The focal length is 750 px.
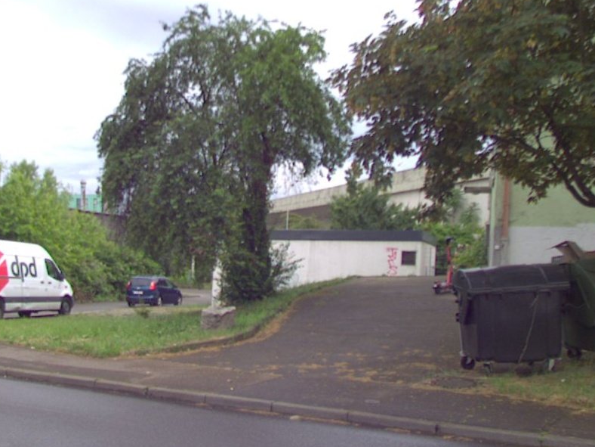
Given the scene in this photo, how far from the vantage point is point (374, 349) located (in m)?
12.7

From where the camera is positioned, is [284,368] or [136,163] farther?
[136,163]

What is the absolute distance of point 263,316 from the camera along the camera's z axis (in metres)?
15.3

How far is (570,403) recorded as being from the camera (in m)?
8.98

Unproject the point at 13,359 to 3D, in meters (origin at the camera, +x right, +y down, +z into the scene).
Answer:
(-4.92, 2.28, 12.42)

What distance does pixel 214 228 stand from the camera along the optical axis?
15750 mm

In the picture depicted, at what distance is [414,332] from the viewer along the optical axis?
547 inches

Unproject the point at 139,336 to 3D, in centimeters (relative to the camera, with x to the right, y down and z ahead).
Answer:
(-303, 209, 1410)

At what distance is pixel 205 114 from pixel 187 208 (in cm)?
359

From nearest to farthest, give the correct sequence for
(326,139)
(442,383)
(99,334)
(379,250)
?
(442,383) < (99,334) < (326,139) < (379,250)

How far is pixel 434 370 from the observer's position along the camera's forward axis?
1112 cm

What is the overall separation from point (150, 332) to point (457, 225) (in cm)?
4382

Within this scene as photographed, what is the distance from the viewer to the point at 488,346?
1042 cm

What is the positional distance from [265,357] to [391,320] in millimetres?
3438

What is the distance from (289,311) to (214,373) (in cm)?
559

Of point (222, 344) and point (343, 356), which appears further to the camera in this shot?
point (222, 344)

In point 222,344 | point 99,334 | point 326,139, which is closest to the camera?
point 222,344

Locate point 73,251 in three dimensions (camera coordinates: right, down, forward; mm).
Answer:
(-11980, 1400, 39162)

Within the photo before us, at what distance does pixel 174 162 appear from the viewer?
16.1 metres

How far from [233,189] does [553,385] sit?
8648 mm

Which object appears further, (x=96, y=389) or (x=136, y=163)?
(x=136, y=163)

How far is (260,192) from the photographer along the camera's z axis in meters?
18.7

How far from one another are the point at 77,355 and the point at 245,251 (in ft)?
14.5
